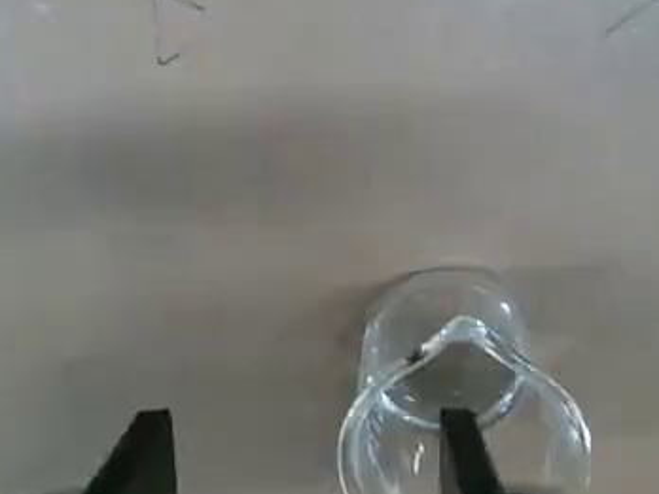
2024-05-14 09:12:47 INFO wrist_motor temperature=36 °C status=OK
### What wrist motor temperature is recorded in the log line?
36 °C

### Which is the more faraway one, the spot at pixel (x=146, y=468) or the spot at pixel (x=491, y=211)?
spot at pixel (x=491, y=211)

### How far are the small measuring cup located at (x=455, y=383) and the spot at pixel (x=146, y=468) from each other in mm?
97

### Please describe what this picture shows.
The picture shows a clear, transparent vessel with a curved, pointed rim on a greyish-beige surface bearing a few dark marks near the top, with dark gripper fingers at the bottom.

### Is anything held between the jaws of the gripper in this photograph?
No, the jaws are open with nothing gripped between them, although one finger overlaps a clear vessel in the view.

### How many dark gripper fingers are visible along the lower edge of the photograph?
Two dark gripper fingers are visible.

